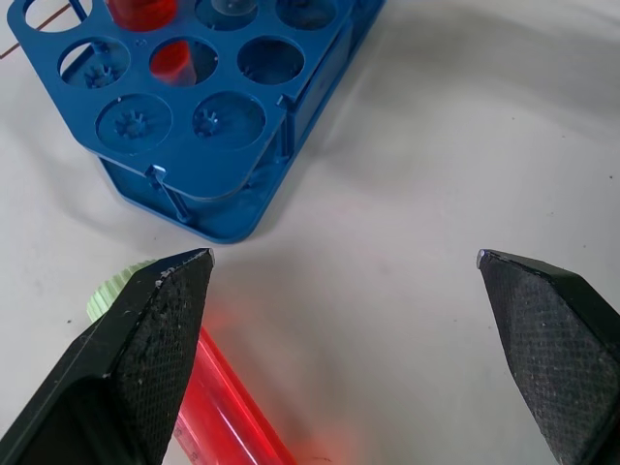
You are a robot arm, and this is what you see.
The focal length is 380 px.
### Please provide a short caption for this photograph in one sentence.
A gripper is positioned over a pale surface beside a red tube and a blue rack.

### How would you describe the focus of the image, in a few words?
Reasonably sharp overall.

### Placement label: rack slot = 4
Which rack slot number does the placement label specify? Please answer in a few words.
Rack slot 4.

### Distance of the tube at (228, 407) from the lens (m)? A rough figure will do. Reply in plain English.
The distance from the camera to the tube at (228, 407) comes out to 0.13 metres.

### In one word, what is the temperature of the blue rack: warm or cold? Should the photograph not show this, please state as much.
Unknown

